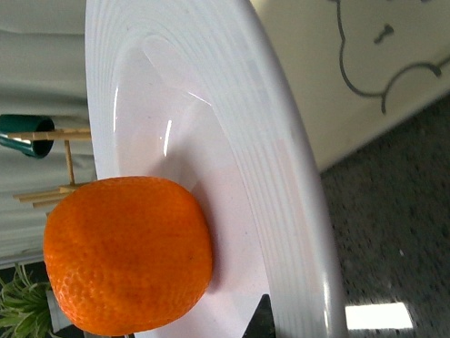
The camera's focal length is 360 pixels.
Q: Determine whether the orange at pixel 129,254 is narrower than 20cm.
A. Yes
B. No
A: A
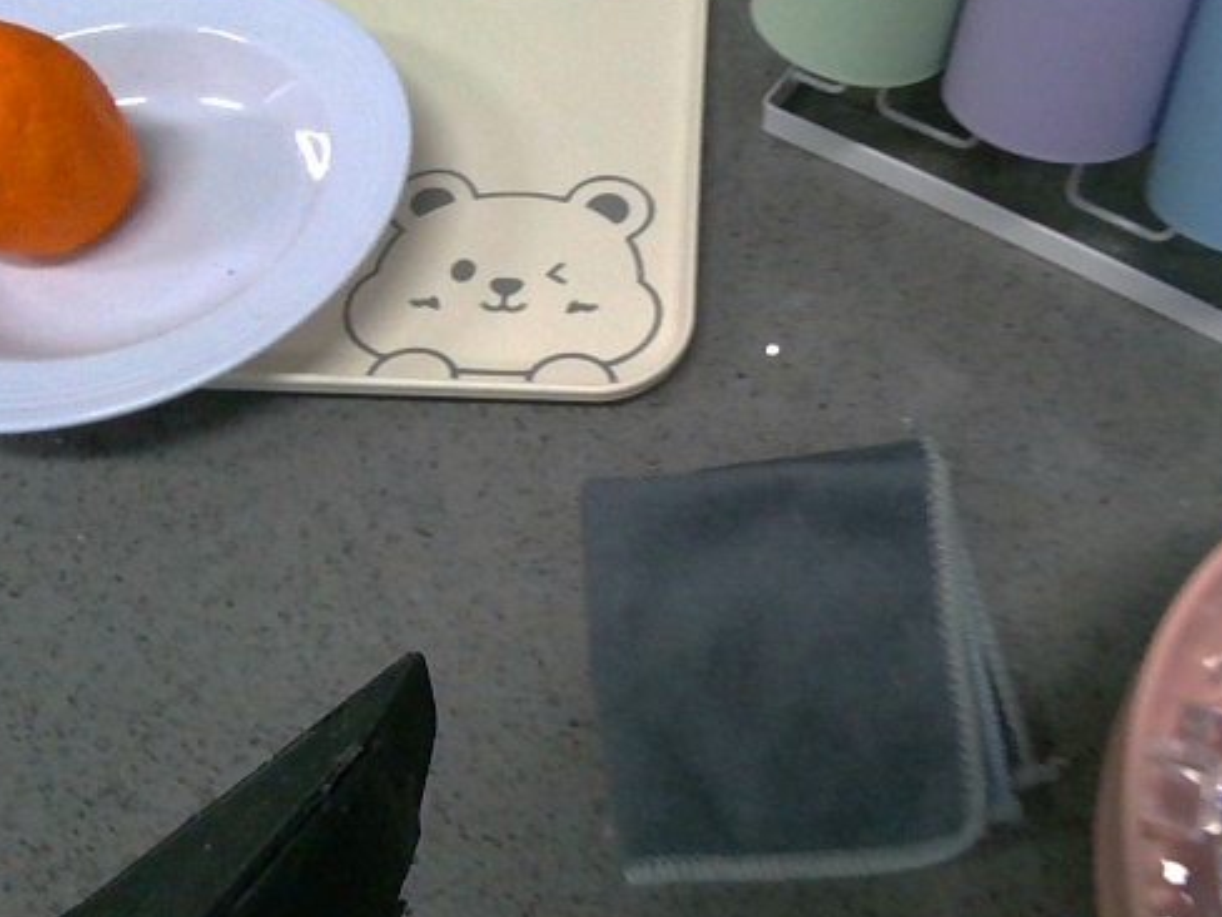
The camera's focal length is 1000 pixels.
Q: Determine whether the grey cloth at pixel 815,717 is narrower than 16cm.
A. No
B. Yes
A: B
